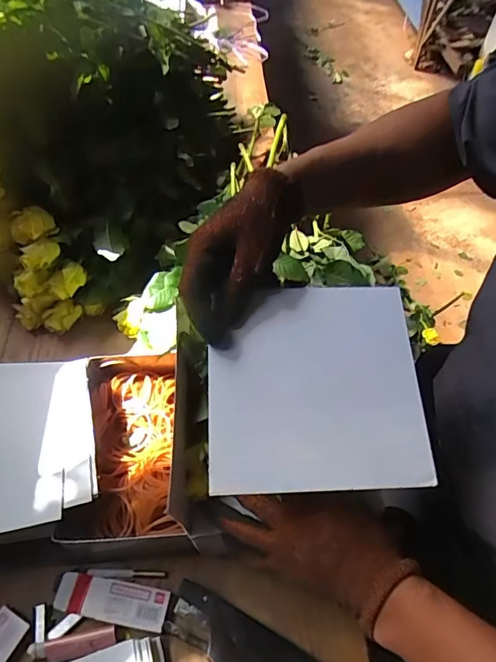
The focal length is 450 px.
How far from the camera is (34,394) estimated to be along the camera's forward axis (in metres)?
0.510

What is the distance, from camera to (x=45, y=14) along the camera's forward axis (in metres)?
0.598

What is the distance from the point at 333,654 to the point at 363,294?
1.173 feet

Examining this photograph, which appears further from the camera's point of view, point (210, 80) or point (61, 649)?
point (210, 80)

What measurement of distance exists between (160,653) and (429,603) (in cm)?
27.8

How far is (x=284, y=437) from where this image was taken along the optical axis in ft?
1.063

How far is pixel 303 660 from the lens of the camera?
0.434 metres

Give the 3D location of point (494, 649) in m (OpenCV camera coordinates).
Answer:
(0.157, 0.202, 0.288)

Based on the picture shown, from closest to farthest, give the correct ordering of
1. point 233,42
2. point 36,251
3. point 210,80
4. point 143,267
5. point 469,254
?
point 36,251 < point 143,267 < point 210,80 < point 233,42 < point 469,254

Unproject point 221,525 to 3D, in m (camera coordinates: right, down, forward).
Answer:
(-0.022, 0.163, 0.382)

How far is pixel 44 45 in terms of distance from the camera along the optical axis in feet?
1.953

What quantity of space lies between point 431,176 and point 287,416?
0.275 metres

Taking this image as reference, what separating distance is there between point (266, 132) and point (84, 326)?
58.5cm

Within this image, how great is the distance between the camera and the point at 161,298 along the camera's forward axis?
0.634 meters

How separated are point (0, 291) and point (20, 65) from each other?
12.86 inches

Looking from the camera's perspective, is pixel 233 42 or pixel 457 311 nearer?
pixel 233 42

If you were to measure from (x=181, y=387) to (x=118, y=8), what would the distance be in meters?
0.632

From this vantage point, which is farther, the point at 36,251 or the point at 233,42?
the point at 233,42

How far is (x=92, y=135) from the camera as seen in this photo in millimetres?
678

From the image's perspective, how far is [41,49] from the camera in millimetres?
594

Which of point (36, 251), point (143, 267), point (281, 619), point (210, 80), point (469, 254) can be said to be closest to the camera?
point (281, 619)

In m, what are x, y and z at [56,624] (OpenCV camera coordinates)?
(-0.194, 0.297, 0.459)

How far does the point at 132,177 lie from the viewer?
28.23 inches
